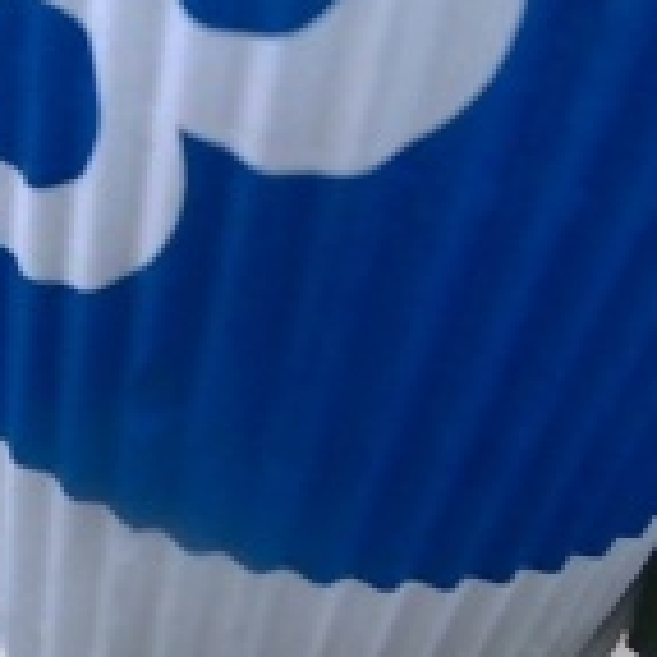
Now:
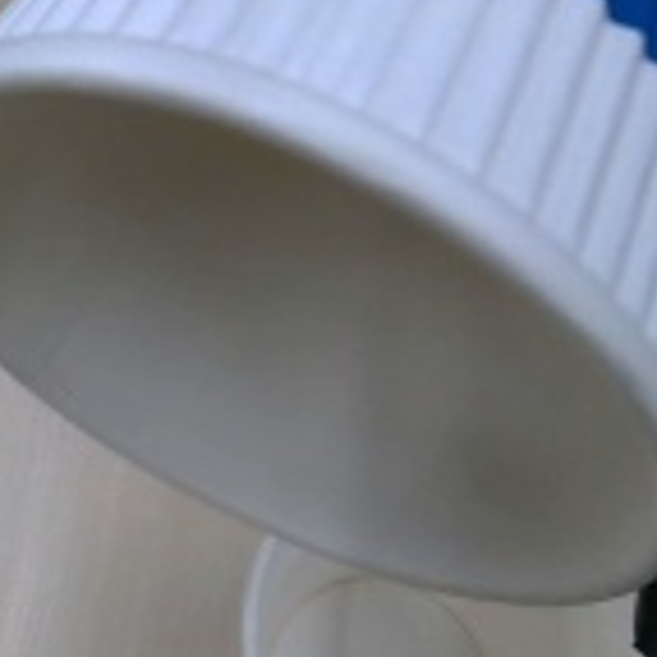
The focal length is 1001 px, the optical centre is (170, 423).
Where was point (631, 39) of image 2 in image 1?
moved
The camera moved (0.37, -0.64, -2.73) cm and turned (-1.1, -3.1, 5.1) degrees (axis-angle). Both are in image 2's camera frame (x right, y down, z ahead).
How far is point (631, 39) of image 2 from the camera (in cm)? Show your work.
In image 1: it moved, so can't triangulate
Depth ≈ 6.4 cm
